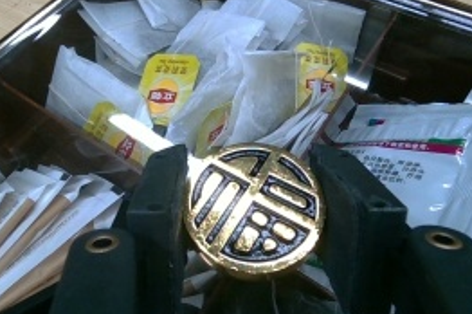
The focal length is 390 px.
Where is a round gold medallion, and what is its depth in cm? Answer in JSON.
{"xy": [256, 212], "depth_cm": 8.7}
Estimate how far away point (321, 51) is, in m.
0.174
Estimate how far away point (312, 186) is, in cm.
8.9
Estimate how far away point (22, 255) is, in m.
0.138
